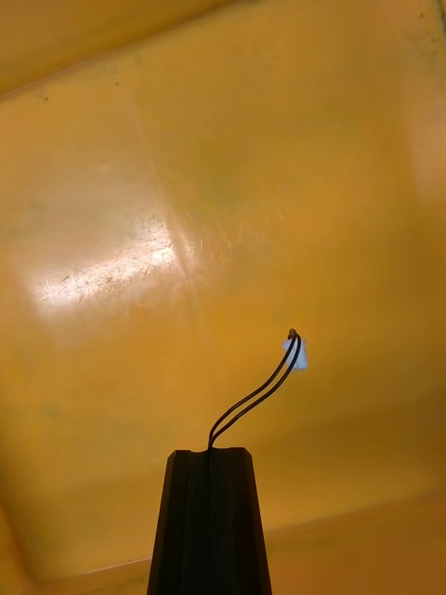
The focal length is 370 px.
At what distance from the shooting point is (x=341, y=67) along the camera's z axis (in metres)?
0.17

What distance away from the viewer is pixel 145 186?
18.7 cm

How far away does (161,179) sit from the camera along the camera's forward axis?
186 millimetres

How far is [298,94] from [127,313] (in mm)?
140

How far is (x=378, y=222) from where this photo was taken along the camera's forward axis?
0.18 metres

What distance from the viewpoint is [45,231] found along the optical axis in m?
0.19

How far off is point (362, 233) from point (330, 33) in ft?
0.32

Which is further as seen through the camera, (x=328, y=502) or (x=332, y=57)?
(x=328, y=502)

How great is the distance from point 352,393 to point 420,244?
83 mm

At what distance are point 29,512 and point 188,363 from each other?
0.13 m

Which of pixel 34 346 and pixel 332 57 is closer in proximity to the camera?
pixel 332 57

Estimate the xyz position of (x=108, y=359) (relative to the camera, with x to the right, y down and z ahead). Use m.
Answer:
(-0.058, 0.038, 0.198)

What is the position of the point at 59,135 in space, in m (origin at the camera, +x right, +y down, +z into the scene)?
(-0.080, -0.079, 0.188)

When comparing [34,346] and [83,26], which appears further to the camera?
[34,346]

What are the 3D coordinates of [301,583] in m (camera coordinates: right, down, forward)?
(0.042, 0.142, 0.173)

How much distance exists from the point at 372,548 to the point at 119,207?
0.21 m

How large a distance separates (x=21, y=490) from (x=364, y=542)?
0.628ft

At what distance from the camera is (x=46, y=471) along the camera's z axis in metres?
0.21

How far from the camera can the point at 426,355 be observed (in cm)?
18.4

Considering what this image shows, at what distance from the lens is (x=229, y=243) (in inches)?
7.34

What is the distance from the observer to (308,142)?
0.18m
